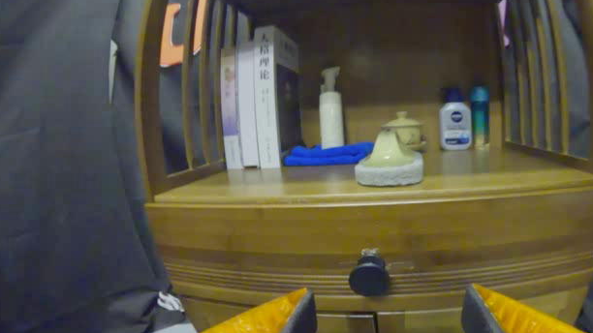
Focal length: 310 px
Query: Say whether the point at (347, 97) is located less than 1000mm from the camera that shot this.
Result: Yep
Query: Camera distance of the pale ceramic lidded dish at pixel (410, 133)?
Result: About 521mm
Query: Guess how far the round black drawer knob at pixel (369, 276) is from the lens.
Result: About 257mm
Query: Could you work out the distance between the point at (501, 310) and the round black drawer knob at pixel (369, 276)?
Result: About 167mm
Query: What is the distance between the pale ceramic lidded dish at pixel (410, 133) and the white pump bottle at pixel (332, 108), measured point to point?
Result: About 157mm
